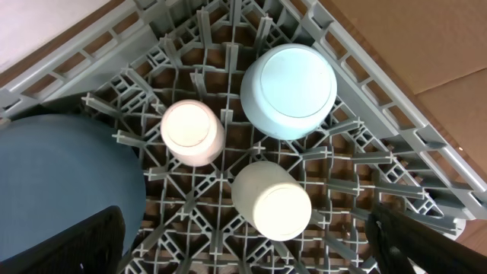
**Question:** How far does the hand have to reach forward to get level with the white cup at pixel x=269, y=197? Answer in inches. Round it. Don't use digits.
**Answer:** four inches

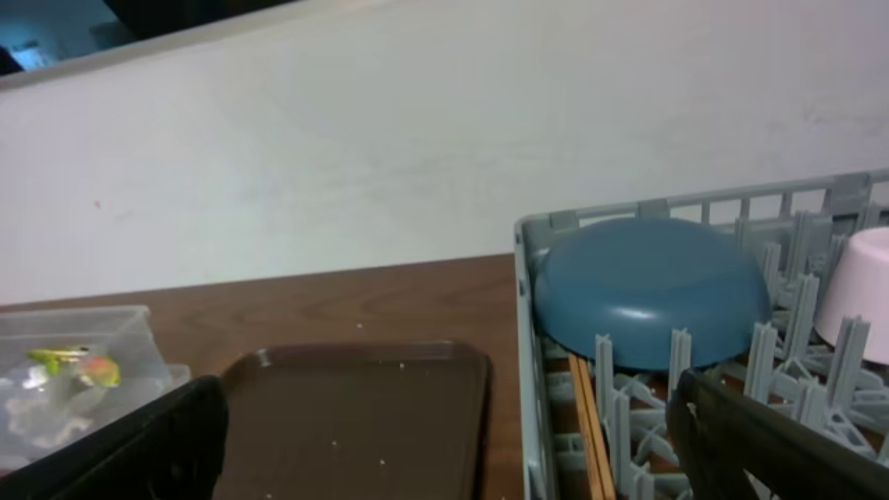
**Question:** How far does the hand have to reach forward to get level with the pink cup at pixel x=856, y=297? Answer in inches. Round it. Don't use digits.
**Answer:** nine inches

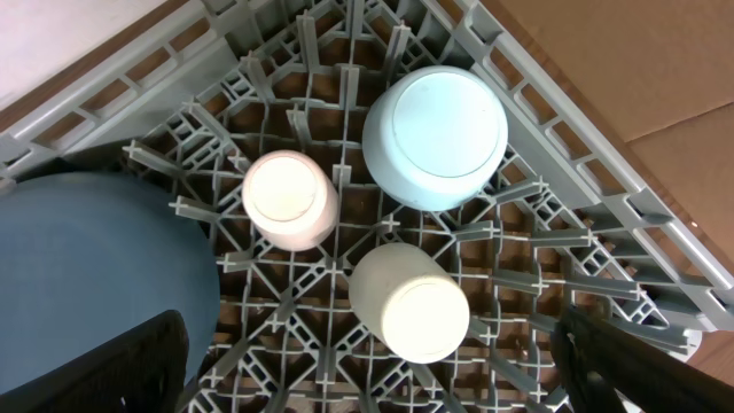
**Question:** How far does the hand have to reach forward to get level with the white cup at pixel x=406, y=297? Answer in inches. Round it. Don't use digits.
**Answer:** four inches

